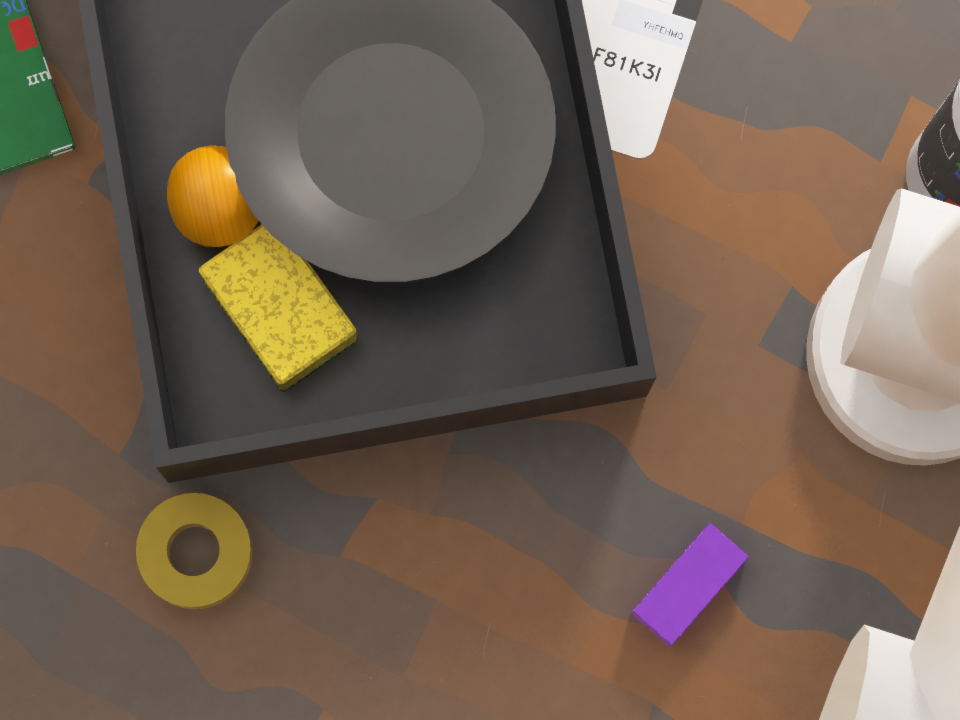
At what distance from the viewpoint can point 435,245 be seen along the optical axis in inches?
61.83

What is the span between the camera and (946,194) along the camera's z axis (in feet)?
5.174

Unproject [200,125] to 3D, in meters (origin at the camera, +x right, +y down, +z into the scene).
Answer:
(-0.176, -0.147, 1.639)

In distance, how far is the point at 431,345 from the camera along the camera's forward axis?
1618 millimetres

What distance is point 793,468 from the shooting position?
161.2 centimetres

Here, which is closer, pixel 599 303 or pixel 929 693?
pixel 929 693

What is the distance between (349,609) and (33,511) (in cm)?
20.3

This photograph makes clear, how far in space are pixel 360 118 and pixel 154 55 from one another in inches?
5.80

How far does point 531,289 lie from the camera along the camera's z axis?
1625mm

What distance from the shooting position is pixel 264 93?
159.3 cm

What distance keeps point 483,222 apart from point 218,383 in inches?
7.66

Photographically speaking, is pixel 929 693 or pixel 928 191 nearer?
pixel 929 693

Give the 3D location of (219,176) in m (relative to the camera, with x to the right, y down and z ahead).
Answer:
(-0.157, -0.110, 1.569)

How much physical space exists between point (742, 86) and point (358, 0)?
250 mm

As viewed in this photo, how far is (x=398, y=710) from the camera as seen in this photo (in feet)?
5.195

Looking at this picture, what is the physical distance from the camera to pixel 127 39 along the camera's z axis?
1648mm
